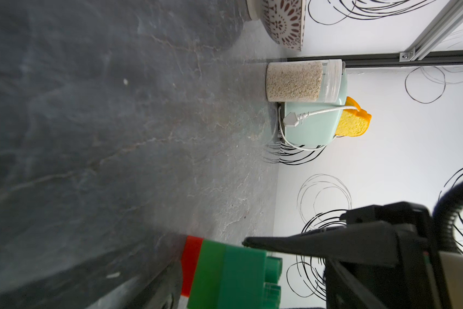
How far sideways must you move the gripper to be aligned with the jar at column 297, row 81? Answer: Right by 3 inches.
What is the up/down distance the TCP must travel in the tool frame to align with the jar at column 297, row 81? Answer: Up by 3 inches.
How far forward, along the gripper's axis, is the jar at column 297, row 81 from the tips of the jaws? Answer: 11 inches.
